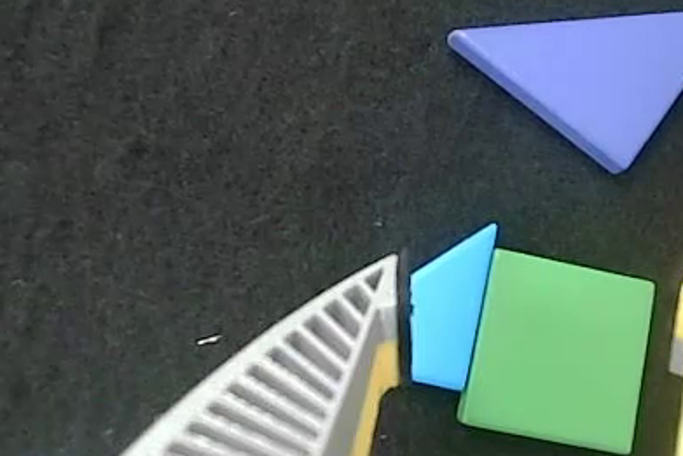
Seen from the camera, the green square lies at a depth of 16 cm.
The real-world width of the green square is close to 3 cm.
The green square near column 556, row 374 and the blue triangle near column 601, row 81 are 6 cm apart.
